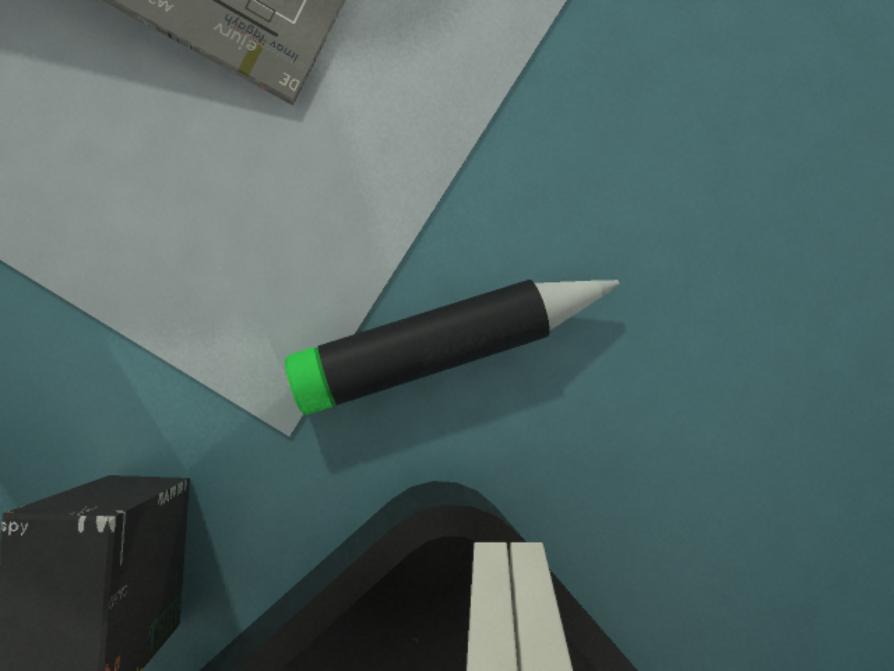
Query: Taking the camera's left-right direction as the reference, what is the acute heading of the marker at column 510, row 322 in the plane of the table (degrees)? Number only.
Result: 18
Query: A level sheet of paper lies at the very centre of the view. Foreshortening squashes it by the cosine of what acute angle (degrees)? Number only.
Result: 6
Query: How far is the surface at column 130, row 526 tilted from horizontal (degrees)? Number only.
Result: 90
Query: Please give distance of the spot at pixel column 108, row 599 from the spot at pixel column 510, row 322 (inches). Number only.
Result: 4.2
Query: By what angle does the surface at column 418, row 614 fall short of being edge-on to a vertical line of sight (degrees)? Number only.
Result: 90
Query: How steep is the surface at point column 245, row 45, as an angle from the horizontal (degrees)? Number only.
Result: 12
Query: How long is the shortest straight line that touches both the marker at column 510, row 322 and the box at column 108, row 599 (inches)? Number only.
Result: 1.4
